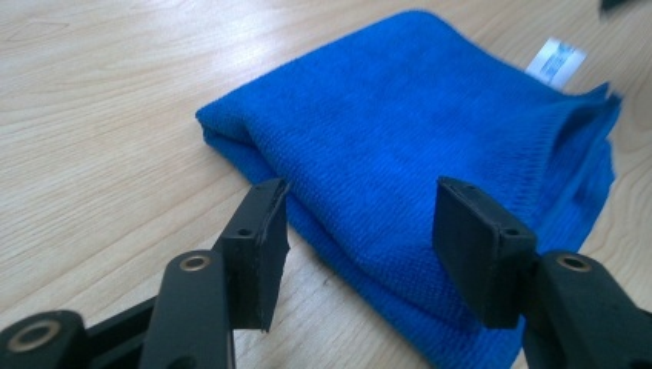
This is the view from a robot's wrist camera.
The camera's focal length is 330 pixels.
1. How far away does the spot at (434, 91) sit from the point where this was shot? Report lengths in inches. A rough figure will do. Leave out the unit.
7
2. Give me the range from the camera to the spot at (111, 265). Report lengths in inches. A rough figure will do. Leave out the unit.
5
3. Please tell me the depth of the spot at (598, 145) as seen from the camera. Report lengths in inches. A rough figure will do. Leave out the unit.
6
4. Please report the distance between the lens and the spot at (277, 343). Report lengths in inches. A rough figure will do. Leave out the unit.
5
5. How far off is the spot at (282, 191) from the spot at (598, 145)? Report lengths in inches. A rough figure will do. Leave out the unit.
6
